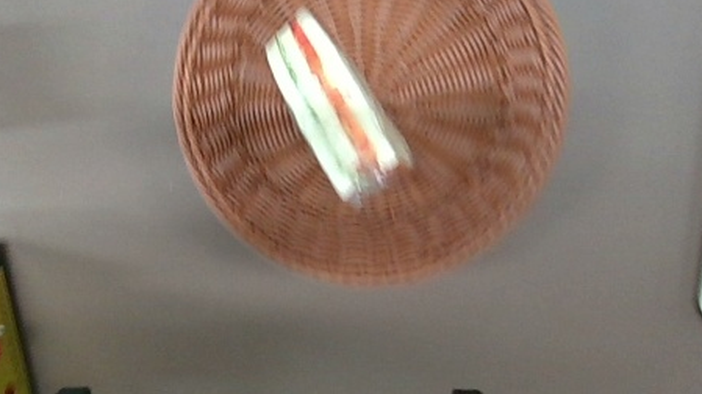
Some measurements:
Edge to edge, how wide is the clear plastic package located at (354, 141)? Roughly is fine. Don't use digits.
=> six centimetres
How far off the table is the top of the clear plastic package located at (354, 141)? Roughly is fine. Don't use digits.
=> thirteen centimetres
